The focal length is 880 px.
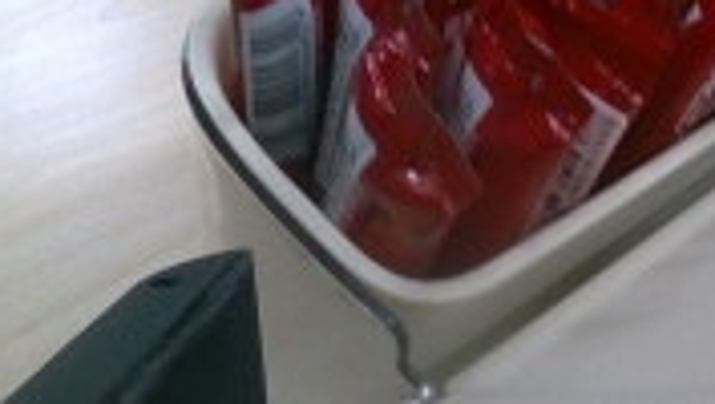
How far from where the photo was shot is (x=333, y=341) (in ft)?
0.422

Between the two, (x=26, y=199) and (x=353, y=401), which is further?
(x=26, y=199)

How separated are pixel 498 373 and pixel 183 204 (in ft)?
0.678

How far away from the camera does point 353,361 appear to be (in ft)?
0.413

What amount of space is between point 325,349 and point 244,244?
0.023m

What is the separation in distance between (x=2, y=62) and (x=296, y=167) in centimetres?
23.1

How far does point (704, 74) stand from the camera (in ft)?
0.446

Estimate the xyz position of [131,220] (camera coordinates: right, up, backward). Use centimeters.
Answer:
(-7.1, -0.6, -29.9)

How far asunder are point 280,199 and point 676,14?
0.075m

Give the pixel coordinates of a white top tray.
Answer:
(260, 139)

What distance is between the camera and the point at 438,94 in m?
0.134

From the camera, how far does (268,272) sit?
5.44 inches

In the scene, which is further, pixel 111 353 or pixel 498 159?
pixel 498 159

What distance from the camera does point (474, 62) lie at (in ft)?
0.413

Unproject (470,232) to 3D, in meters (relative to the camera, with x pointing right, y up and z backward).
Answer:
(0.016, -0.004, -0.125)

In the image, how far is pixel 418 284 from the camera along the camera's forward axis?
11.3 centimetres

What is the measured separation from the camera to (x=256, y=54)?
0.431 ft

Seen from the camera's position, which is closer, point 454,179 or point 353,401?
point 454,179
